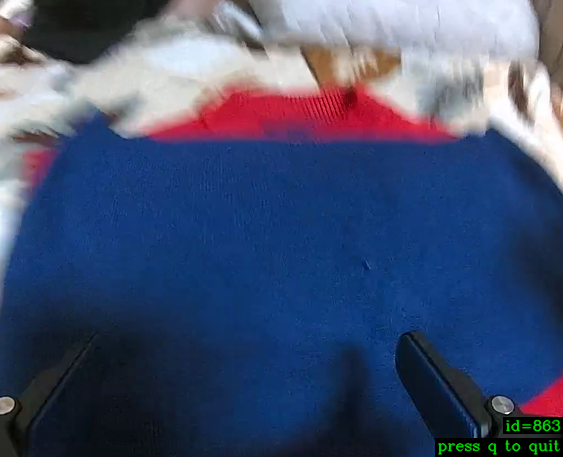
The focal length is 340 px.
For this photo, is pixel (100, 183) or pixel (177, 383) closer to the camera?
Pixel (177, 383).

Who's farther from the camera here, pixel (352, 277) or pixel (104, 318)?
Pixel (352, 277).

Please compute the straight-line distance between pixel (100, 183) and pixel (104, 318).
82mm.

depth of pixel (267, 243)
161mm.

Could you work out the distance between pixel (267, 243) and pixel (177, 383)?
77mm.

